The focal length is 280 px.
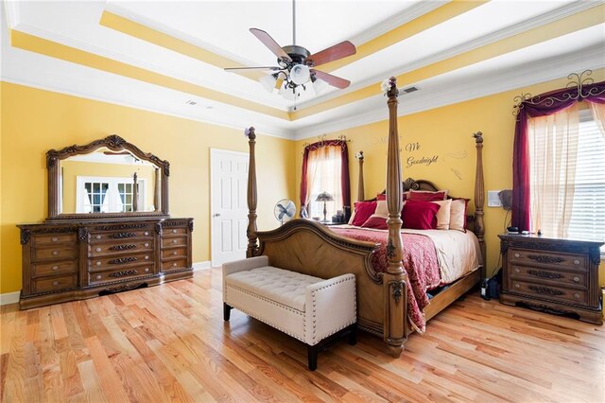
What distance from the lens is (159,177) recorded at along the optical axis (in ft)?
14.6

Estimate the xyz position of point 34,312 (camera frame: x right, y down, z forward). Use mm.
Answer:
(-2889, 1197, 3049)

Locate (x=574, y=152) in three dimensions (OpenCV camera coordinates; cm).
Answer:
(291, -52, 303)

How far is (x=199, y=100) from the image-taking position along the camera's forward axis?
4.26 m

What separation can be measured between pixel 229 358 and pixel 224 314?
71cm

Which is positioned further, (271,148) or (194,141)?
(271,148)

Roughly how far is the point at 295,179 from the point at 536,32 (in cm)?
458

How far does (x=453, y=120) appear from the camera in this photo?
12.9 feet

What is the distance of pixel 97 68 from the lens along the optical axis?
127 inches

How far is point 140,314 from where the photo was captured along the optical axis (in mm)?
2965

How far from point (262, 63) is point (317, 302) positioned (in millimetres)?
3321

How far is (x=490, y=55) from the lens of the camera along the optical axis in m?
3.03

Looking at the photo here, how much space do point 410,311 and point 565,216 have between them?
232cm

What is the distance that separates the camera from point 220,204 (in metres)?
5.21

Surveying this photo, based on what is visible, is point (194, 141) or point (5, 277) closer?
point (5, 277)

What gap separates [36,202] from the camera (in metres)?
3.50

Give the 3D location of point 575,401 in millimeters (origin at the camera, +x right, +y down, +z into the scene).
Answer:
(1560, 1144, 1618)

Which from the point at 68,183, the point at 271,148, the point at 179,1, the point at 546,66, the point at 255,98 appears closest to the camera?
the point at 179,1

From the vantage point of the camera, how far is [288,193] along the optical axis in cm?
637

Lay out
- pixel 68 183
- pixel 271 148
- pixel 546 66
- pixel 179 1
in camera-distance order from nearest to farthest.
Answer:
pixel 179 1
pixel 546 66
pixel 68 183
pixel 271 148

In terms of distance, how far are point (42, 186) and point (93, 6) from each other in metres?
2.35

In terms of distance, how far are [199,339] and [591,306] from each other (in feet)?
11.6

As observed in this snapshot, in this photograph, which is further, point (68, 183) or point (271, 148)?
point (271, 148)
